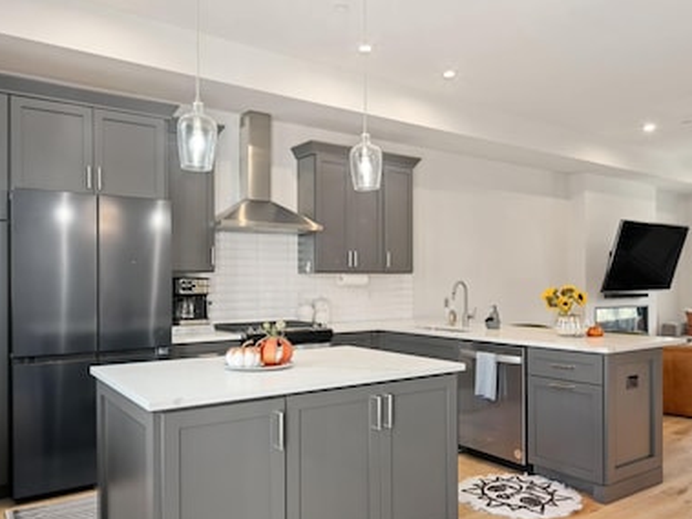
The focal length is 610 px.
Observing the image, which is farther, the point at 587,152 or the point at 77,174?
the point at 587,152

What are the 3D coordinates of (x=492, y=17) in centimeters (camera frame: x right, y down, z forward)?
(91, -150, 374)

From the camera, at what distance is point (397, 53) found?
4365 mm

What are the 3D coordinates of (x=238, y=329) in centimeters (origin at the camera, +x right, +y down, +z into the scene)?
(-80, 52, 458)

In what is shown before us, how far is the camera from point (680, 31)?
392cm

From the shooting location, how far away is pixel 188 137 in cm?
244

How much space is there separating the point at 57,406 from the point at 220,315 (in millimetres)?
1457

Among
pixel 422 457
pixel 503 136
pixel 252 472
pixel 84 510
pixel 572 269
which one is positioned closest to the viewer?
pixel 252 472

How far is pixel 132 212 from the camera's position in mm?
3974

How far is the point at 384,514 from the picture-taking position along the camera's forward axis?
2610 mm

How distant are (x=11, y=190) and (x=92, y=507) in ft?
6.20

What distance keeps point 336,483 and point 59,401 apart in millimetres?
2105

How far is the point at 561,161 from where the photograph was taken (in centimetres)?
678

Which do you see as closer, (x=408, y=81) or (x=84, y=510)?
(x=84, y=510)

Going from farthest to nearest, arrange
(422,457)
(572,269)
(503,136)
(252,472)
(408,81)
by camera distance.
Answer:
(572,269) > (503,136) > (408,81) > (422,457) > (252,472)

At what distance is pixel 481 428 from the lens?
14.2 ft

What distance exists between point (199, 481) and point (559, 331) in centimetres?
287

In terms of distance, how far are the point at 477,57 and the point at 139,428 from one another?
3.49m

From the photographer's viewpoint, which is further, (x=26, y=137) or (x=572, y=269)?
(x=572, y=269)

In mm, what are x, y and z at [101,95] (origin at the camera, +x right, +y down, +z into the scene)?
(-1549, -1039, 3938)

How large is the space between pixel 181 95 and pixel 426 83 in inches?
76.7

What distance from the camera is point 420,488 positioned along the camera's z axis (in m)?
2.74

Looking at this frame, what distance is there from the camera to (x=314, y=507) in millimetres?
2413
